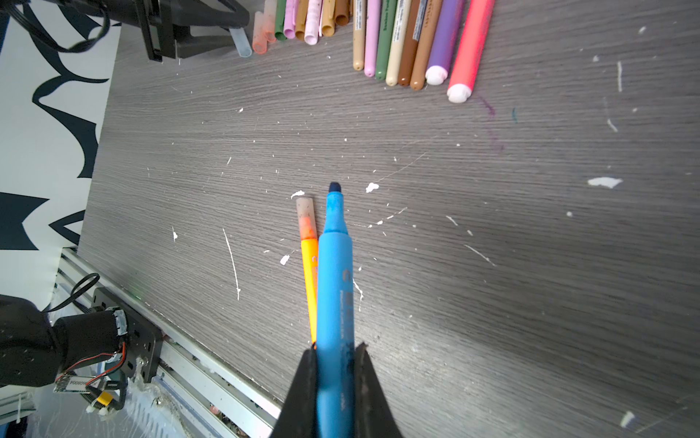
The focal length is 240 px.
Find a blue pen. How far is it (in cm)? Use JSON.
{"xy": [334, 338], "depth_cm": 8.5}
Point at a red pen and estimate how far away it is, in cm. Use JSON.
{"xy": [463, 76], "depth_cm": 16.4}
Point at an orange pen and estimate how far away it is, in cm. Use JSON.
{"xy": [304, 203], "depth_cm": 21.8}
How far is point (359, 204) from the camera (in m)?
0.20
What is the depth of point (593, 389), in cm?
13.0
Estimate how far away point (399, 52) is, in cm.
19.3
